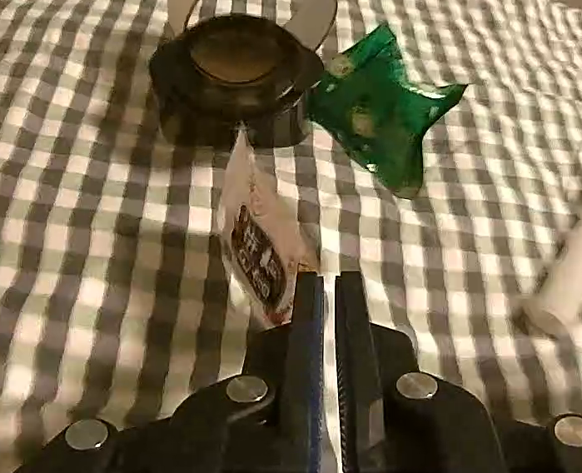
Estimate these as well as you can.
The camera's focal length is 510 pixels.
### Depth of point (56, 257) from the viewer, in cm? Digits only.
17.8

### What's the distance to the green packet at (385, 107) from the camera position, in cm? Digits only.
22.6

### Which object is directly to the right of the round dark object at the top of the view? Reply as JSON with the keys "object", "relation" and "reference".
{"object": "shiny green packet", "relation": "right of", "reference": "round dark object"}

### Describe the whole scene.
A black two-fingered gripper reaches in from the bottom over a surface covered with a checked cloth. In front of it are a pale sachet with dark printing, a round dark object and a shiny green packet. A whitish object is partly visible at the right edge.

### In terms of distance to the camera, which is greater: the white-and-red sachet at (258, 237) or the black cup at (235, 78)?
black cup

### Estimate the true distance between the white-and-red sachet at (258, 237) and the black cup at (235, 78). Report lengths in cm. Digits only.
8.8

